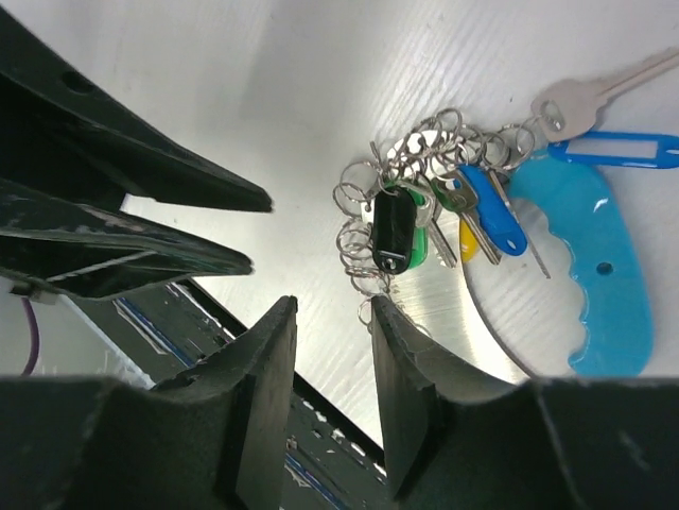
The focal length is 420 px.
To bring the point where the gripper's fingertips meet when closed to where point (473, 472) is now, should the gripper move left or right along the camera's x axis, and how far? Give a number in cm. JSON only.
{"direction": "right", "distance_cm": 1.8}

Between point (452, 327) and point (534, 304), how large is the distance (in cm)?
4.5

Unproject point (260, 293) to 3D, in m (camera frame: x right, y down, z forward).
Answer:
(-0.055, 0.026, 0.289)

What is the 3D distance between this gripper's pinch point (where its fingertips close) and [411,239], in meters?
0.078

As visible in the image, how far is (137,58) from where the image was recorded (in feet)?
0.901

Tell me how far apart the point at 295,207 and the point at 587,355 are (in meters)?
0.173

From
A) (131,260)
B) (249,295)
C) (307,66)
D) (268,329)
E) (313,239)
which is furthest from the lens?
(249,295)

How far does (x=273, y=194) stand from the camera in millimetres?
257

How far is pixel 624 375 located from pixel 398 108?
0.165 metres

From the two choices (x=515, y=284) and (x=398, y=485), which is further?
(x=515, y=284)

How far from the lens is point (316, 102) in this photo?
22.5 cm

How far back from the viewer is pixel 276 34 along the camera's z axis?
22.4 centimetres

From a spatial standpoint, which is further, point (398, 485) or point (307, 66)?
point (307, 66)

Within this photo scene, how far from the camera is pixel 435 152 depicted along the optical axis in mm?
203

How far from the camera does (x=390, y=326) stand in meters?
0.110

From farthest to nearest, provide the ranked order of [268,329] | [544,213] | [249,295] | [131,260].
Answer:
[249,295] > [544,213] > [131,260] > [268,329]

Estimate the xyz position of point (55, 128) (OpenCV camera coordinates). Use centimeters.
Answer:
(-10.2, -4.6, 14.8)

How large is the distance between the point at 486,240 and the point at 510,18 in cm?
9.6

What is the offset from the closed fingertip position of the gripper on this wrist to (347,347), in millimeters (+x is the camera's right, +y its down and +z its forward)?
(7, 42, 118)

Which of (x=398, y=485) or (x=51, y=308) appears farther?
(x=51, y=308)

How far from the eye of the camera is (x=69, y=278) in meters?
0.167

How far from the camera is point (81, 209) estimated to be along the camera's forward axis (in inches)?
5.38

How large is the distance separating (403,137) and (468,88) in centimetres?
3.8

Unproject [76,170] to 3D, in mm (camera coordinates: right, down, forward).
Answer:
(-110, -36, 172)

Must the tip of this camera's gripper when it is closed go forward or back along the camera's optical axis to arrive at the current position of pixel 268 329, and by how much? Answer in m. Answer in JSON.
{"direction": "back", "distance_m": 0.042}

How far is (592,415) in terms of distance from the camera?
32 mm

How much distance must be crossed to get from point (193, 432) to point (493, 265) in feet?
0.611
